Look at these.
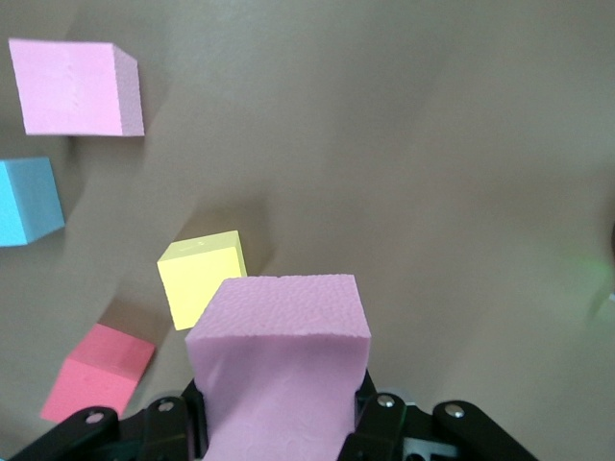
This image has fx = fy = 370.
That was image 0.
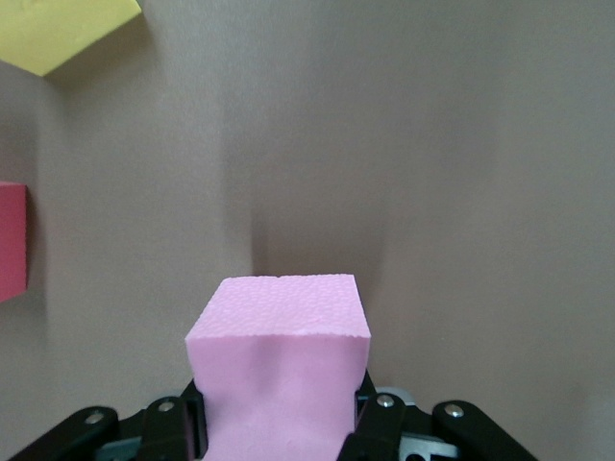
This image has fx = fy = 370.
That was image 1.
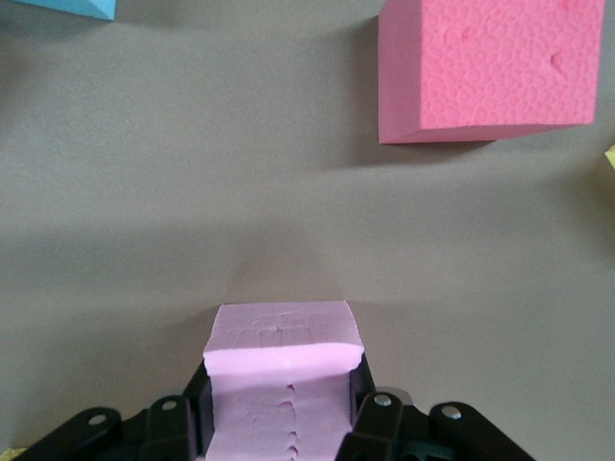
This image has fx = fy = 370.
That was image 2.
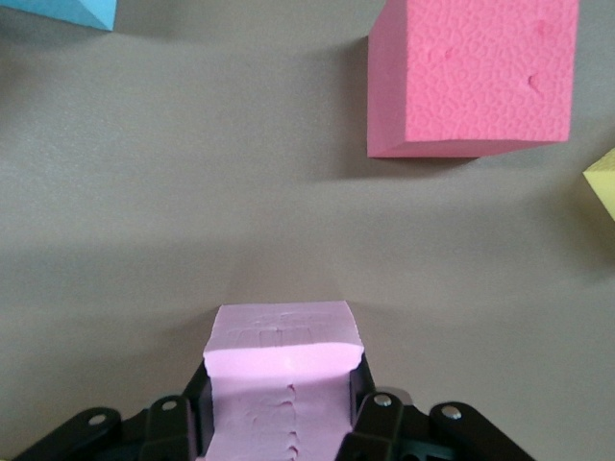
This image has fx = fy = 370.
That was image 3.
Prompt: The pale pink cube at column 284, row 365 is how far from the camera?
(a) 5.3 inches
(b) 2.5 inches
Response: (a) 5.3 inches

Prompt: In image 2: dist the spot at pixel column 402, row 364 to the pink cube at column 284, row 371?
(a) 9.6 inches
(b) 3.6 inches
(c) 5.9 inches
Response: (b) 3.6 inches

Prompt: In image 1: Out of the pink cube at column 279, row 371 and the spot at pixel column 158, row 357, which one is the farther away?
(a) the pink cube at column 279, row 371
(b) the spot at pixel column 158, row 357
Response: (b) the spot at pixel column 158, row 357

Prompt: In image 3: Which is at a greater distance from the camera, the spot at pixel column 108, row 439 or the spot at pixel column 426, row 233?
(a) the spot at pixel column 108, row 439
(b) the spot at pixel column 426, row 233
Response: (b) the spot at pixel column 426, row 233

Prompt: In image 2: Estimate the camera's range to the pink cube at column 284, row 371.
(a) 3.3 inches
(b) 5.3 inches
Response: (b) 5.3 inches

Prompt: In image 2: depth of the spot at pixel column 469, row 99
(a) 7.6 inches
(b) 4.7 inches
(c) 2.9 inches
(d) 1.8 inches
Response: (b) 4.7 inches

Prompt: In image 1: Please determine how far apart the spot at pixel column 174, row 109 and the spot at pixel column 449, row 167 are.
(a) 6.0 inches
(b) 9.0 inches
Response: (a) 6.0 inches

